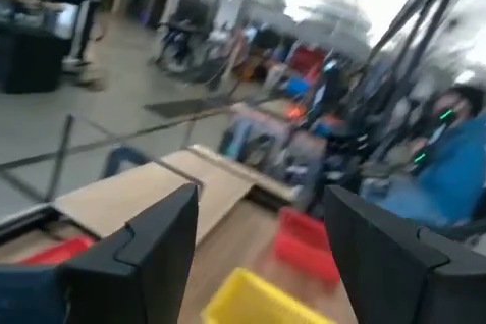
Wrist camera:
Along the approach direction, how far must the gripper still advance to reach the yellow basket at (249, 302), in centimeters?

about 25.7 cm

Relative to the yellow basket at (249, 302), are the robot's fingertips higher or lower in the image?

higher

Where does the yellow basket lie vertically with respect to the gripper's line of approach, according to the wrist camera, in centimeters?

down 30.7 cm

